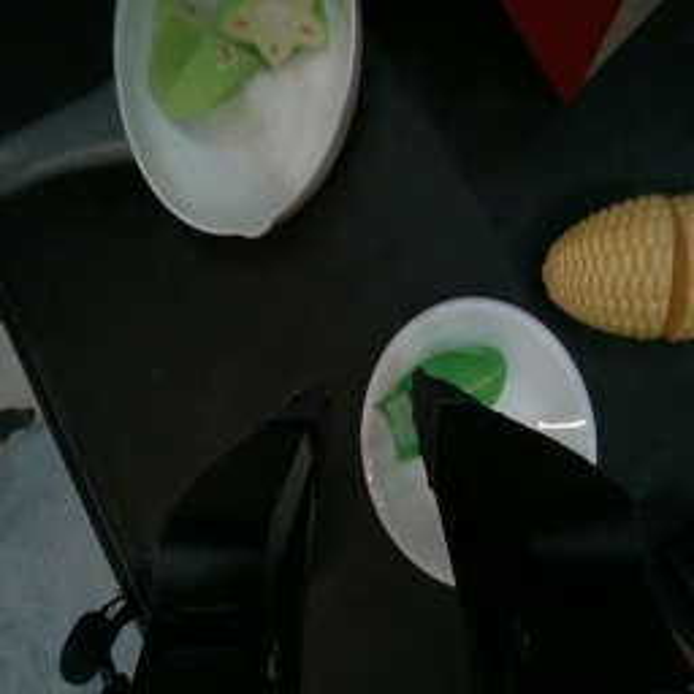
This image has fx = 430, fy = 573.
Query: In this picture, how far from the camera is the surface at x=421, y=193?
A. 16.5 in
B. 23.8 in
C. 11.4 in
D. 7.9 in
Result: D
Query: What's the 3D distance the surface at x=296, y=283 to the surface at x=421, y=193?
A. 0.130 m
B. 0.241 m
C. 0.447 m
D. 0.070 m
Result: D
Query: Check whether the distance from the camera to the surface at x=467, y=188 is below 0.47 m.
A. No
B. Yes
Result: B
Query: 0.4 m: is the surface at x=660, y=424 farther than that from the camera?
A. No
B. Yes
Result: A
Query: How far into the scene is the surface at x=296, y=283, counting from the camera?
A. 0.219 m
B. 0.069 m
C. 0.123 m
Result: A
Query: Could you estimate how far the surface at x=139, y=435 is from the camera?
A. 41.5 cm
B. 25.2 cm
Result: B
